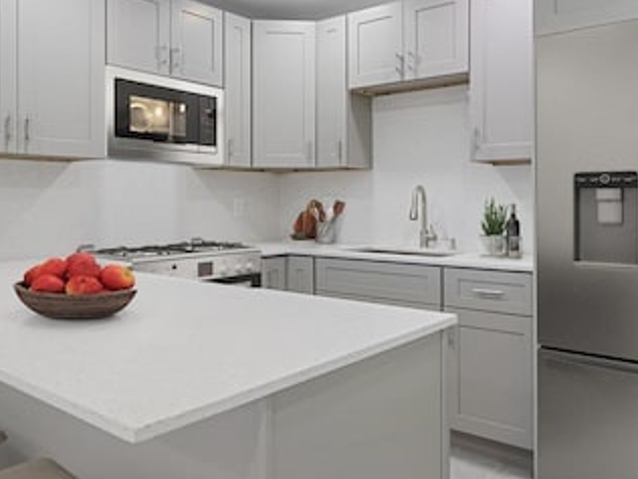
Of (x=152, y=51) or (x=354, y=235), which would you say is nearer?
(x=152, y=51)

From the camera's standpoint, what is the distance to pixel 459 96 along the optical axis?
3.66 m

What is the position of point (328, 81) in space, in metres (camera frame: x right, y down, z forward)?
(0.05, -0.98, 3.82)

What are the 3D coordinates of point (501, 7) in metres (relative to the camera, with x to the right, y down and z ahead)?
(0.91, -1.17, 3.08)

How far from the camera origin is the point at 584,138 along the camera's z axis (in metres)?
2.39

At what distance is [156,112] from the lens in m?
3.25

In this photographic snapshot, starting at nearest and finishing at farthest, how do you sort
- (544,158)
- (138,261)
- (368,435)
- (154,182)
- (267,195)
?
(368,435)
(544,158)
(138,261)
(154,182)
(267,195)

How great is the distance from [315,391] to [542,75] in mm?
1839

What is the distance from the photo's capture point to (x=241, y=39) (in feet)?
12.2

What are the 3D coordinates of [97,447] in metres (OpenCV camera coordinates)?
(-0.53, 0.50, 1.51)

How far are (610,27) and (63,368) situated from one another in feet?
7.22

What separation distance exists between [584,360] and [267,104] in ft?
7.67

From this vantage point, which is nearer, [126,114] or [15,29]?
[15,29]

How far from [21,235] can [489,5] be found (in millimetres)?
2605

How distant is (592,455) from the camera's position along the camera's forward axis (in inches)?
97.5

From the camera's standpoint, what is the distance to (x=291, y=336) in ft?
4.37

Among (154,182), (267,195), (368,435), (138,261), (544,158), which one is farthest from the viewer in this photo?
(267,195)

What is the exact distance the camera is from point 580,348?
2.46 metres

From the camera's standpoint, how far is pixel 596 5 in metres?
2.34

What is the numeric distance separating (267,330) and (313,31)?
2884 mm

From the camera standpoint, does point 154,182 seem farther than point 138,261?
Yes

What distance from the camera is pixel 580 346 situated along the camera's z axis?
245 cm

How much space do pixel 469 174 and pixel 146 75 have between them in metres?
1.91
